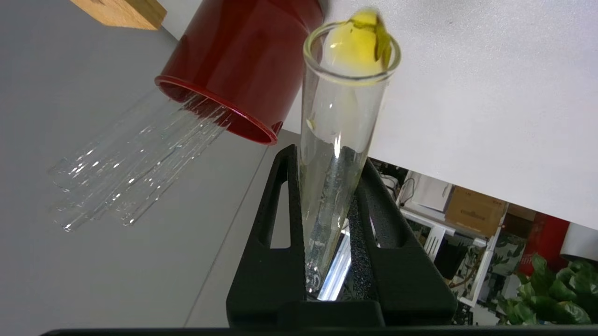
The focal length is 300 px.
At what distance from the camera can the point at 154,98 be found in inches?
14.53

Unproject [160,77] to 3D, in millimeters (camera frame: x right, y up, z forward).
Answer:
(-73, 48, 162)

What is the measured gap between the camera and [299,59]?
0.181 meters

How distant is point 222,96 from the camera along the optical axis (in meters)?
0.153

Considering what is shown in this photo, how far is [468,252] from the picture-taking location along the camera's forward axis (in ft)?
8.915

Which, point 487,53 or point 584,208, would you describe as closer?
point 487,53

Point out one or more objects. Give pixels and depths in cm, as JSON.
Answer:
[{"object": "dark red cup", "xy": [243, 60], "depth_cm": 15.8}]

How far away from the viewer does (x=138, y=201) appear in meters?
0.390

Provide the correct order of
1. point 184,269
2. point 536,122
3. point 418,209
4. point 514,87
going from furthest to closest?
point 418,209
point 184,269
point 536,122
point 514,87

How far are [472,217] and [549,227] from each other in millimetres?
521

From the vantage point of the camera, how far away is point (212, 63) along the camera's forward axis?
15.5 centimetres

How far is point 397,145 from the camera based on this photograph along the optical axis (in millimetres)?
373

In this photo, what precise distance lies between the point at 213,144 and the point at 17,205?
245mm

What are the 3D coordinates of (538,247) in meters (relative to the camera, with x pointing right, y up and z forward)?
(1.719, -0.576, 2.111)

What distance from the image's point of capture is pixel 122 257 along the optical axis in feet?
1.313

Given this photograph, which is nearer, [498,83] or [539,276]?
[498,83]

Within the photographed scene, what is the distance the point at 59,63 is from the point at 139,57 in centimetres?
7.8

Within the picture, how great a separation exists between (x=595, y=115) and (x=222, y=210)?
1.601 ft
